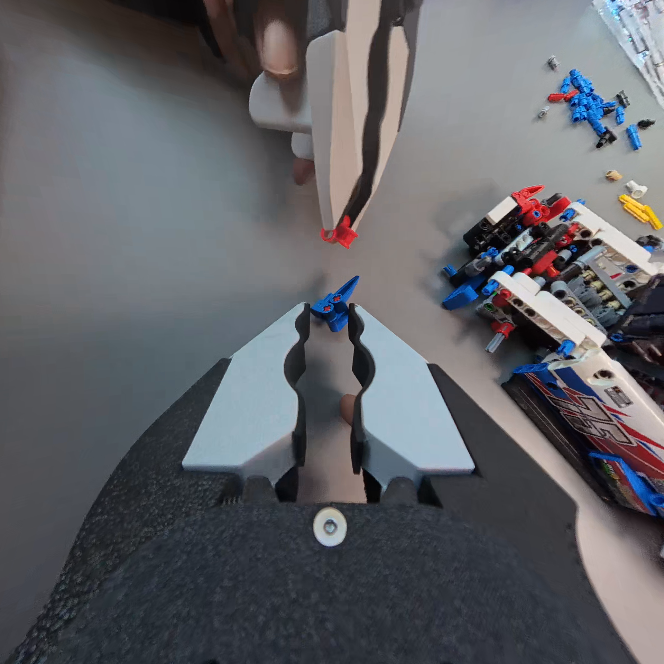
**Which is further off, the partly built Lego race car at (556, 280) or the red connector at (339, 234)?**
the partly built Lego race car

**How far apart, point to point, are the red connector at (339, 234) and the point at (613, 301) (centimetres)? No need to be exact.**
18 cm

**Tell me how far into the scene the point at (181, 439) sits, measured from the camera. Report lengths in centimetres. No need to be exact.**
7 cm

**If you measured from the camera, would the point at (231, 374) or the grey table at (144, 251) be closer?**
the point at (231, 374)

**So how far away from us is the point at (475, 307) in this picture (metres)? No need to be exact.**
0.19 m

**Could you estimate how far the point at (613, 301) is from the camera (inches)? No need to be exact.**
7 in

